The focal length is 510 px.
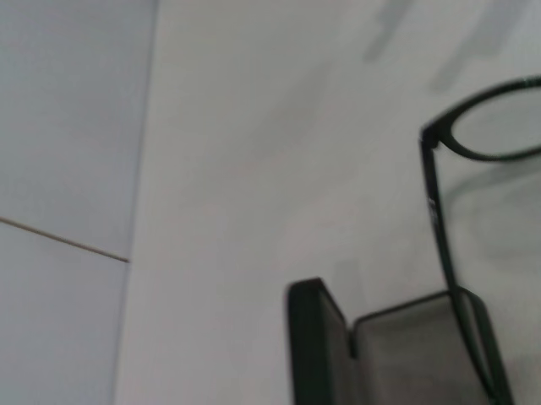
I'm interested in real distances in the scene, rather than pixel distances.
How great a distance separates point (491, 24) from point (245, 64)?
8.30 inches

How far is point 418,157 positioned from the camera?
0.28 m

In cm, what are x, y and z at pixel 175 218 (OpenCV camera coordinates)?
(-7.4, 1.1, 42.6)

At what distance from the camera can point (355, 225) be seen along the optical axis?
295 millimetres

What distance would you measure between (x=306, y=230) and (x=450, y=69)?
0.12 metres

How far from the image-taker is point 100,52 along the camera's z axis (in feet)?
1.69

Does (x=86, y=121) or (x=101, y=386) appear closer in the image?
(x=101, y=386)

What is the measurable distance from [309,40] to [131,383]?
289 millimetres

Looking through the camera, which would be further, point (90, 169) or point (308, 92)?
point (90, 169)

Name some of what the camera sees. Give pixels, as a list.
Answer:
- case (317, 346)

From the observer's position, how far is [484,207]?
248 millimetres

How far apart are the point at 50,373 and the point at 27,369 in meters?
0.02

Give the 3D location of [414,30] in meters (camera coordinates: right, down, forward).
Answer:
(0.091, -0.107, 0.316)

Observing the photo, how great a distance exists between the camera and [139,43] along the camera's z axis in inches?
22.21

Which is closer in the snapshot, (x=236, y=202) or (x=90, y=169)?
(x=236, y=202)

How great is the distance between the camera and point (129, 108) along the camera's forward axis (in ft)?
1.70

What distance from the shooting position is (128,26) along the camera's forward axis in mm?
562

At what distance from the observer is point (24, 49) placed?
0.45 metres
